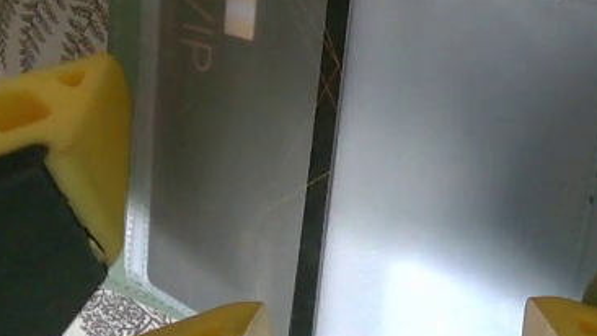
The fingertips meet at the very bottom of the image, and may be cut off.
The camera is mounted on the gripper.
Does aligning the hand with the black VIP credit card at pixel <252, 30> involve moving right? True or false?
False.
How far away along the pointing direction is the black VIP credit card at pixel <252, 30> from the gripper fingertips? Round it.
Depth-wise, along the approach, the black VIP credit card at pixel <252, 30> lies in front of the fingers by 6 centimetres.
